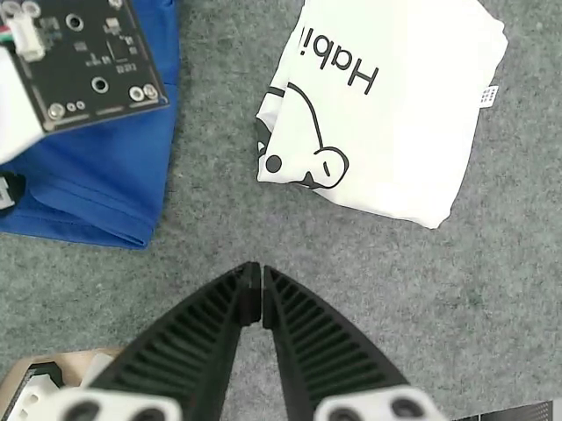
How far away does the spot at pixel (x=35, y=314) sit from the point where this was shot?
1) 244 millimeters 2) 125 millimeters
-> 1
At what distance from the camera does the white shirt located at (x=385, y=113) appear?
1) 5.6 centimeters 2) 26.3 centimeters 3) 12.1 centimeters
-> 2
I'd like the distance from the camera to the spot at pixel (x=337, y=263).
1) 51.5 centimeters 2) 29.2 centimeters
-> 2
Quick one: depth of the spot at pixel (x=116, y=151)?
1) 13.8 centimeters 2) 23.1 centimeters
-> 2
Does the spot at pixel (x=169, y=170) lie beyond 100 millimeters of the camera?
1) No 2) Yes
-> 2
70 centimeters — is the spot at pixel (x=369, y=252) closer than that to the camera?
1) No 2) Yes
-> 2
